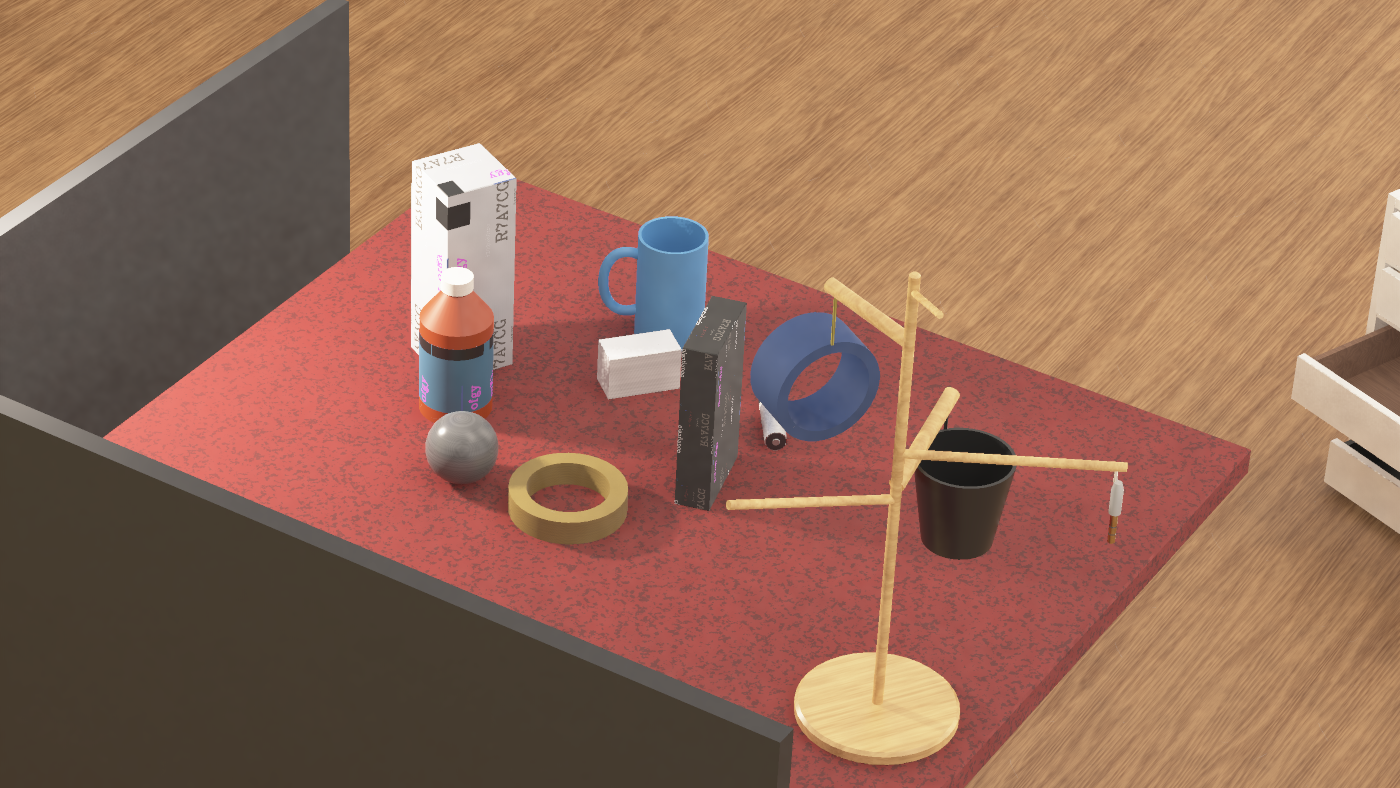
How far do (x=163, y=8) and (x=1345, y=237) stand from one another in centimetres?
182.9

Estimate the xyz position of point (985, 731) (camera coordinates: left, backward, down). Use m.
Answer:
(-0.242, -3.477, 0.286)

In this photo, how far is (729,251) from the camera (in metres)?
5.779

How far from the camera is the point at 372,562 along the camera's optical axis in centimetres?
319.7

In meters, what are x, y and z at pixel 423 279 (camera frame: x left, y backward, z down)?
(0.260, -3.850, -0.108)

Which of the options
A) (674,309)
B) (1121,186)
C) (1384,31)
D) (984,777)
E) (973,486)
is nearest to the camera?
(973,486)

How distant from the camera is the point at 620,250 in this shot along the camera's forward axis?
3898 millimetres

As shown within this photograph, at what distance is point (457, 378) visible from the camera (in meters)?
3.782

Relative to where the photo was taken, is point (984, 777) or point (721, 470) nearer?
point (721, 470)

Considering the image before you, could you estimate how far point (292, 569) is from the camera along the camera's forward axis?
3.239 m

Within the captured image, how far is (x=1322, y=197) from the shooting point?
235.06 inches

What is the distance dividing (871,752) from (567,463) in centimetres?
46.8

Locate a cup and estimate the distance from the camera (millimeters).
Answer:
(962, 494), 3357 millimeters

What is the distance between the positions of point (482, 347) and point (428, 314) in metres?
0.058

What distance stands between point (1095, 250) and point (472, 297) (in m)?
2.201

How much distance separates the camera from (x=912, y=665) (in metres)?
3.524

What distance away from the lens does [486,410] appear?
12.541 ft

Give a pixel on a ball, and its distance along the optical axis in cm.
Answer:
(462,447), 369.4 cm
